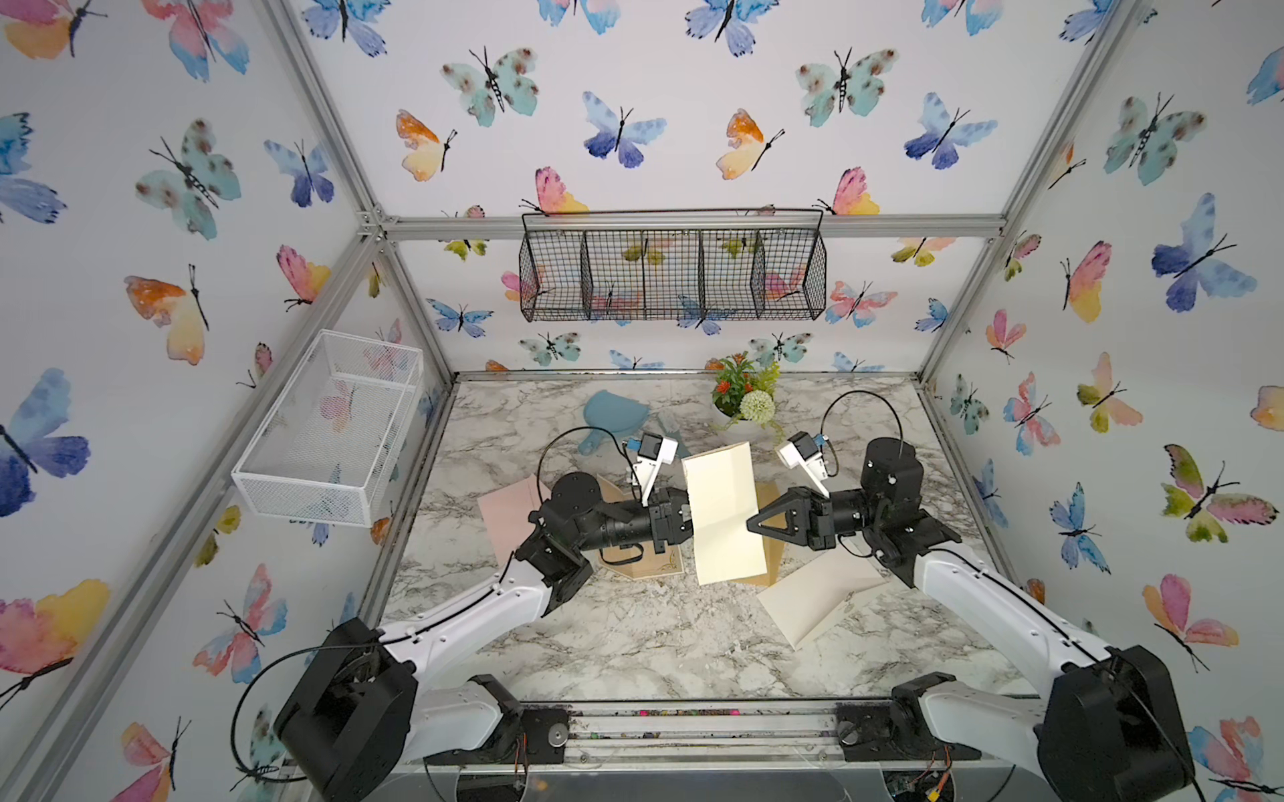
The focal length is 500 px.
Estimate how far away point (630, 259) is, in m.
0.99
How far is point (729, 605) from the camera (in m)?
0.89
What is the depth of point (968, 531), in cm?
97.8
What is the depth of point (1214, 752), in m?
0.61
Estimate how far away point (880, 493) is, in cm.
63.8
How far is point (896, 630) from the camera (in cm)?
86.0
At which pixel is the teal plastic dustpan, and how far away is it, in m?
(607, 412), 1.166 m
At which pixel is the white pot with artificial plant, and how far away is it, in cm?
(743, 397), 98.0 cm
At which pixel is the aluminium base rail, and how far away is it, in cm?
(622, 736), 76.7 cm
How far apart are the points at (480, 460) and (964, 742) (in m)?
0.94
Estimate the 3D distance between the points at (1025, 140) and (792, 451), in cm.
71.4
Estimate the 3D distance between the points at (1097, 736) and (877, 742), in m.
0.41
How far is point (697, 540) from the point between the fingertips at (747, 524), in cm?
7.4
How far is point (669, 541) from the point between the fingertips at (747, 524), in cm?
11.2
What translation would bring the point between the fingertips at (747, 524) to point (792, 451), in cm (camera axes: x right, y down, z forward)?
5.5, -10.0, -2.0
